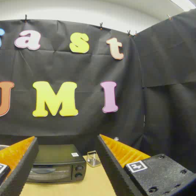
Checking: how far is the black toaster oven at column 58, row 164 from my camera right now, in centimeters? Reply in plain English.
The black toaster oven at column 58, row 164 has a depth from the camera of 40.3 cm.
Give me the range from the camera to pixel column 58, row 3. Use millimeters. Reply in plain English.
From the lens, pixel column 58, row 3 is about 993 mm away.
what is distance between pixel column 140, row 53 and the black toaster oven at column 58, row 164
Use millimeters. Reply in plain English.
Pixel column 140, row 53 and the black toaster oven at column 58, row 164 are 1364 mm apart.
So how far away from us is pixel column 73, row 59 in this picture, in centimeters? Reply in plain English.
The estimated depth of pixel column 73, row 59 from the camera is 98.8 cm.
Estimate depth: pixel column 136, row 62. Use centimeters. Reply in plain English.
Along the camera's viewing axis, pixel column 136, row 62 is 123.4 cm out.
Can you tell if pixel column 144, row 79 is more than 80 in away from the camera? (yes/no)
no
